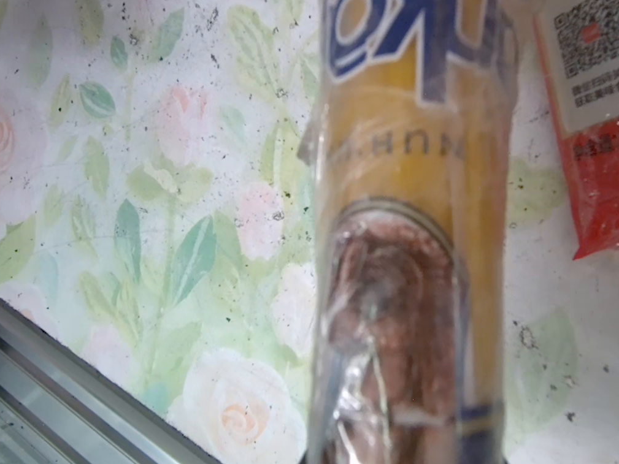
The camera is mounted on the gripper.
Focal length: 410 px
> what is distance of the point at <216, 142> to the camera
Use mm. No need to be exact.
about 250 millimetres
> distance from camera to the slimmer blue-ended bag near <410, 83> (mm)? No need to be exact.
about 57 millimetres
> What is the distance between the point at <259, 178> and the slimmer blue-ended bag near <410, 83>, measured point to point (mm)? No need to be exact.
about 182 millimetres
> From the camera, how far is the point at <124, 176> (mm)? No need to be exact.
about 289 millimetres
